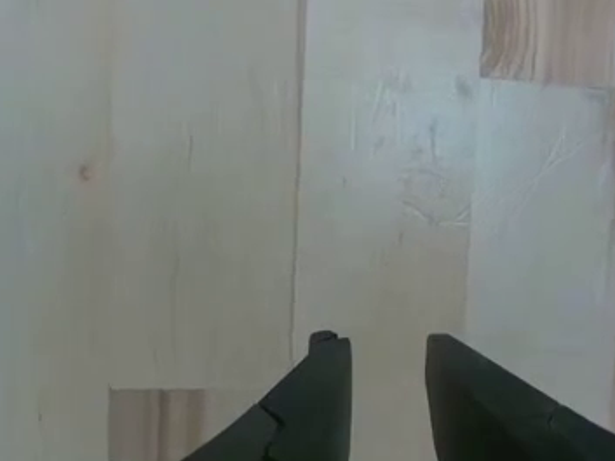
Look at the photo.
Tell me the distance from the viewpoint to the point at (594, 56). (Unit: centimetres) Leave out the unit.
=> 14.2
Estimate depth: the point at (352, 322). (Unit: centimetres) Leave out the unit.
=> 14.0
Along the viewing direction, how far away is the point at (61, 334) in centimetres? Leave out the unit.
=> 13.4
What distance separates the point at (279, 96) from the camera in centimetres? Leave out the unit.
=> 13.6
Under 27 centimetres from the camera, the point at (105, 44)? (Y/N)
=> Y
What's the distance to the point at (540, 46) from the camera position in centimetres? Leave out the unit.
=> 14.1
